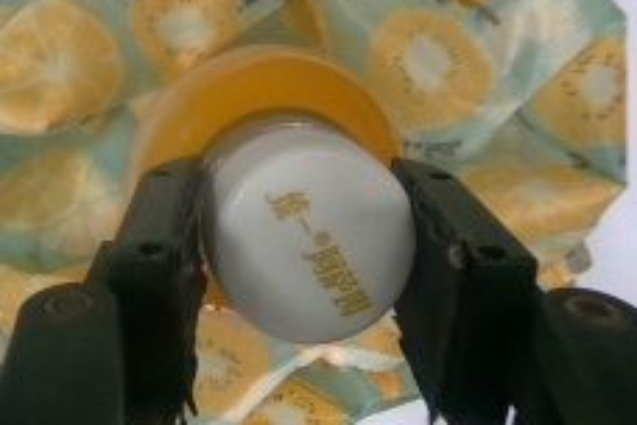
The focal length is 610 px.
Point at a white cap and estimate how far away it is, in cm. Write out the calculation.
Position in the image: (311, 247)
Edges: (308, 124), (308, 342)
Span in pixels = 342 - 124 = 218 px
Physical span ≈ 3.4 cm
Depth = focal length * physical span / span in pixels = 610 * 3.4 / 218 = 9.5 cm
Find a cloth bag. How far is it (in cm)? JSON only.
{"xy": [46, 57], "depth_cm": 18.7}
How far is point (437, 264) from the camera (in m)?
0.09
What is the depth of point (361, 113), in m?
0.14
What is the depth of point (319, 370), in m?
0.24
